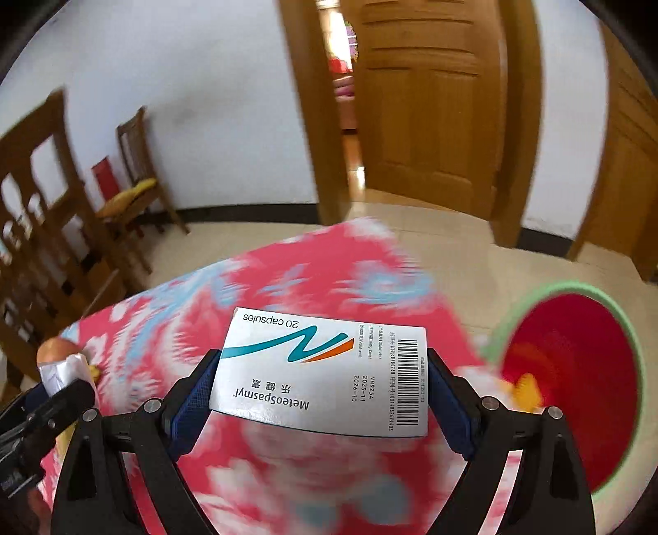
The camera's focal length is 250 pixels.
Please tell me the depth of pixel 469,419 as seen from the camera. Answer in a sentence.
In camera coordinates, pixel 469,419 has a depth of 6.2 cm.
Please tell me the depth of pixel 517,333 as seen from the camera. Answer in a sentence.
In camera coordinates, pixel 517,333 has a depth of 21.0 cm.
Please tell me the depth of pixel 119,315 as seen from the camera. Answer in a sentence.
In camera coordinates, pixel 119,315 has a depth of 26.0 cm.
